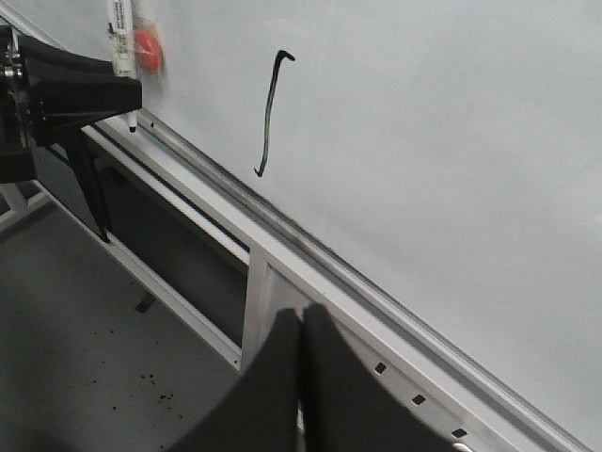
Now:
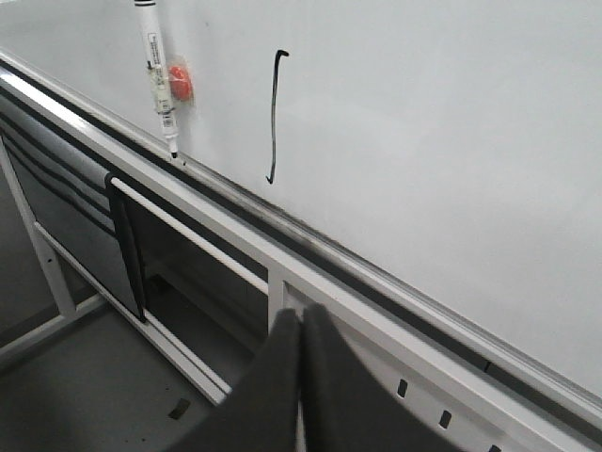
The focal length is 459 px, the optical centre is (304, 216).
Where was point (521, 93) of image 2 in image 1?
[578, 192]
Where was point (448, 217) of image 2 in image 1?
[461, 270]
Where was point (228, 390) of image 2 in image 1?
[199, 315]
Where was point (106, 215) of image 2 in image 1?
[58, 143]
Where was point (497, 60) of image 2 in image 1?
[559, 152]
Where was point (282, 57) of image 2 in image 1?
[285, 60]
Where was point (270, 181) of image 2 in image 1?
[259, 174]
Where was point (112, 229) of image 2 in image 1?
[65, 157]
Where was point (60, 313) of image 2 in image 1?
[11, 208]
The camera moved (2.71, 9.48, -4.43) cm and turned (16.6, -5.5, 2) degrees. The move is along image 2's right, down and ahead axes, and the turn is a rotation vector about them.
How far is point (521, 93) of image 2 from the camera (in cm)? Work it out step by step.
Same point in image 1: (578, 192)
Lens distortion: small
With the camera's turn undone = (578, 192) rotated by (-16.6, 5.5, -2) degrees = (651, 319)
Parallax in y = 319 − 93 = 226 px
Pixels from centre = 319 − 216 = 103 px
Depth = (focal length × move down − pixels from centre × move ahead) / parallax = (459 × 9.48 − 103 × (-4.43)) / 226 = (4351.32 − (-456.29)) / 226 = 4807.61 / 226 = 21.3 cm
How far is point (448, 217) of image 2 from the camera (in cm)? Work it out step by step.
Same point in image 1: (461, 270)
Lens distortion: small
With the camera's turn undone = (461, 270) rotated by (-16.6, 5.5, -2) degrees = (532, 412)
Parallax in y = 412 − 217 = 195 px
Pixels from centre = 412 − 216 = 196 px
Depth = (focal length × move down − pixels from centre × move ahead) / parallax = (459 × 9.48 − 196 × (-4.43)) / 195 = (4351.32 − (-868.28)) / 195 = 5219.6 / 195 = 26.8 cm
